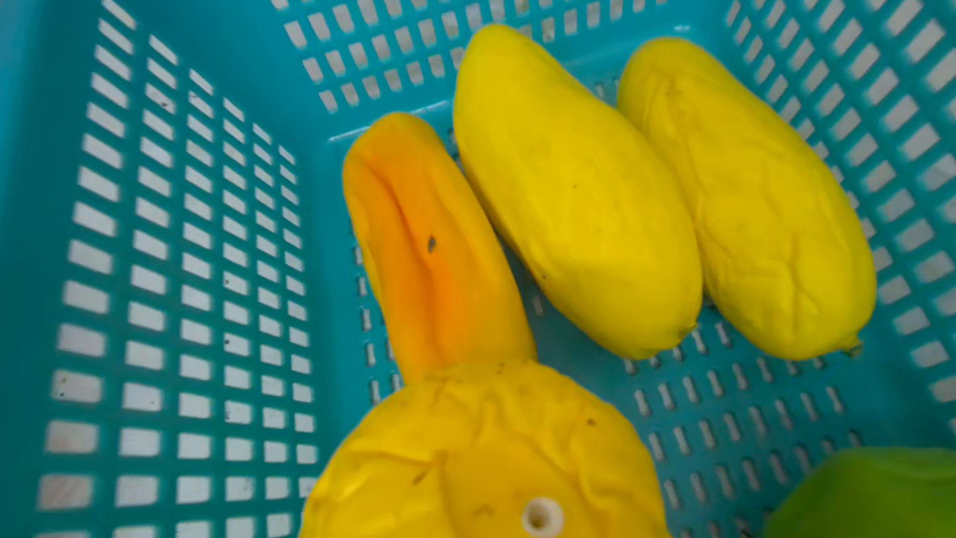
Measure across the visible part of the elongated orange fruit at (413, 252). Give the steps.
Actual size ≈ 4.3 cm
Opposite edges: (366, 269), (491, 226)
Apparent size = √((491 - 366)² + (269 - 226)²) = 132 px
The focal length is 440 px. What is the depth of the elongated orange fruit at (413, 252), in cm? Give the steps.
Depth = focal length · actual size / apparent size = 440 · 4.3 / 132 = 14.3 cm
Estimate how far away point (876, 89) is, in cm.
13.7
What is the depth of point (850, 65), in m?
0.14
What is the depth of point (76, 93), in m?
0.12
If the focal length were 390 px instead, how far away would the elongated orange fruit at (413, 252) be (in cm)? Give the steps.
Depth = focal length · actual size / apparent size = 390 · 4.3 / 132 = 12.7 cm
